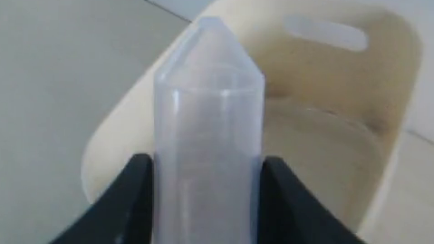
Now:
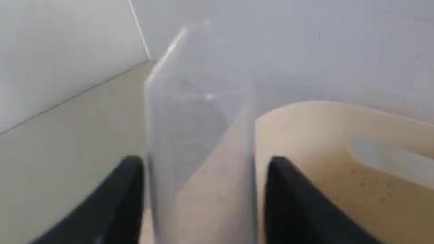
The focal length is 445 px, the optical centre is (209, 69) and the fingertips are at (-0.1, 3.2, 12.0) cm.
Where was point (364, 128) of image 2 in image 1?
[299, 6]
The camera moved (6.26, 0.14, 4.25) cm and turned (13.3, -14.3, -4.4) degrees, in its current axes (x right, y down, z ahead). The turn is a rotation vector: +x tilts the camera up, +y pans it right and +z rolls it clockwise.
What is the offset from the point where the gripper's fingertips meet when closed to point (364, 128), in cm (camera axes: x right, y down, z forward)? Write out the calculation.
Same point in image 1: (299, 6)
Lens distortion: small
With the camera's turn undone = (299, 6) rotated by (-13.3, 14.3, 4.4) degrees = (424, 122)
Parallax in x = 424 − 364 = 60 px
Pixels from centre = 424 − 209 = 215 px
Depth = (focal length × move right − pixels from centre × move ahead) / parallax = (445 × 6.26 − 215 × 4.25) / 60 = (2785.7 − 913.75) / 60 = 1871.95 / 60 = 31.2 cm
Right of the camera = (x − centre x) × depth / focal length = (364 − 209) × 31.2 / 445 = 10.9 cm
Down from the camera = (y − centre y) × depth / focal length = (128 − 69) × 31.2 / 445 = 4.1 cm
Offset = (right, down, depth) − fingertips = (10.9, 4.1, 31.2) − (-0.1, 3.2, 12.0) = (11.0, 0.9, 19.2) cm
Would closing now pinch that exact spot? no
